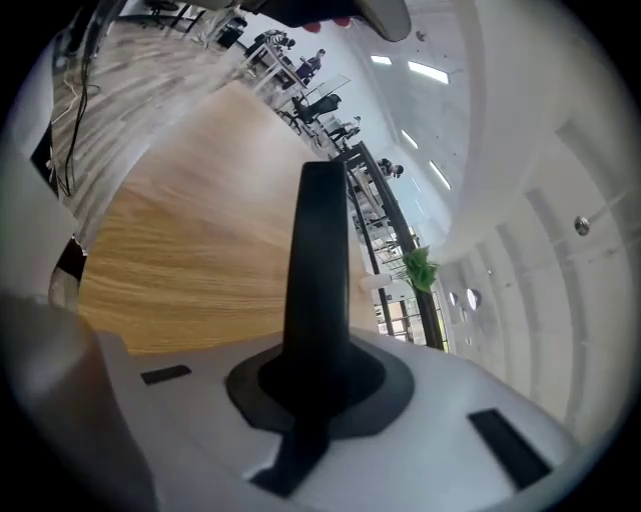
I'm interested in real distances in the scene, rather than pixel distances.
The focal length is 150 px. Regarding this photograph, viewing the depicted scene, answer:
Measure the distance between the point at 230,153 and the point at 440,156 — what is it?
20.884ft

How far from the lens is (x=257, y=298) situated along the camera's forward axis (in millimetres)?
220

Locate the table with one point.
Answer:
(180, 250)

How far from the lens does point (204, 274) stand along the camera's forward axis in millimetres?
162

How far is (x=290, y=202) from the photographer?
1.272 ft

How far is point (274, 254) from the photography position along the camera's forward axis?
283 mm

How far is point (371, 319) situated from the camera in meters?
0.65

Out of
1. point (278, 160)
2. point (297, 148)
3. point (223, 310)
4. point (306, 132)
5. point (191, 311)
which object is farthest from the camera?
point (306, 132)

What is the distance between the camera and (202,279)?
0.519 feet

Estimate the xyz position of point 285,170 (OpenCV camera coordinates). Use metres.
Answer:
(-0.113, -0.244, 0.416)

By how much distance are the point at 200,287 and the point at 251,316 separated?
83 mm

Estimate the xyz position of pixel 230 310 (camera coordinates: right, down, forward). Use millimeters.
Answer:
(-124, 79, 176)

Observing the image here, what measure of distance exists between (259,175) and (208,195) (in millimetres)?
150

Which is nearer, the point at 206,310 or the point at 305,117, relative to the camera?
the point at 206,310

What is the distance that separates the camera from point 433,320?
0.61 meters

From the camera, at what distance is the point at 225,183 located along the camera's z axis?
0.745ft

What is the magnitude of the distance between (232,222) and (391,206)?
91.1 cm

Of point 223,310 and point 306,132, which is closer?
point 223,310
